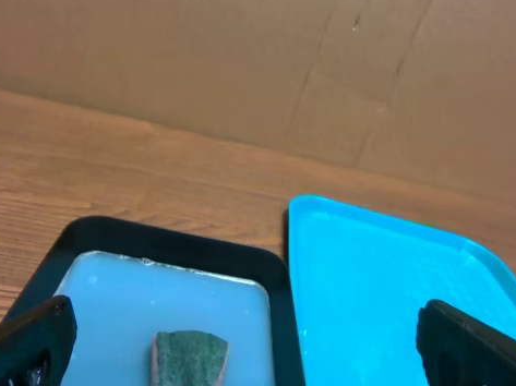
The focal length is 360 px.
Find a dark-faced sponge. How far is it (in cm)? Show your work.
Location: (189, 352)
Opposite edges: (152, 358), (227, 358)
Size in pixels = 227 - 152 = 75 px
Real size ≈ 4.9 cm
Depth = focal length × real size / size in pixels = 360 × 4.9 / 75 = 23.5 cm
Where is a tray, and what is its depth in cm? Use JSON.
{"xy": [375, 264], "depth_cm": 41.5}
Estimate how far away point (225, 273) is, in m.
0.327
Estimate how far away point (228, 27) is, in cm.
53.6
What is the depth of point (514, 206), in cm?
72.0
